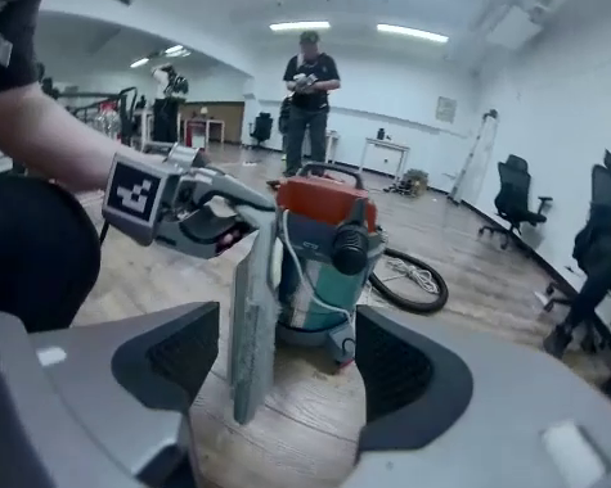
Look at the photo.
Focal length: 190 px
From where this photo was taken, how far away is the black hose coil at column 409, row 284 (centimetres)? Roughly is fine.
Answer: 89 cm
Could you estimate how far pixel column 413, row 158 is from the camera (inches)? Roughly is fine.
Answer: 170 in
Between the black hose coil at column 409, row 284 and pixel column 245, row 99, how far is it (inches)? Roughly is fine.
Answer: 245 in
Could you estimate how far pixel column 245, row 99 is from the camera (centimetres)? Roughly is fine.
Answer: 455 cm
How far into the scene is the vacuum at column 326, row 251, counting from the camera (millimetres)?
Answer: 362 mm
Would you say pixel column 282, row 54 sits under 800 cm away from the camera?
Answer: Yes
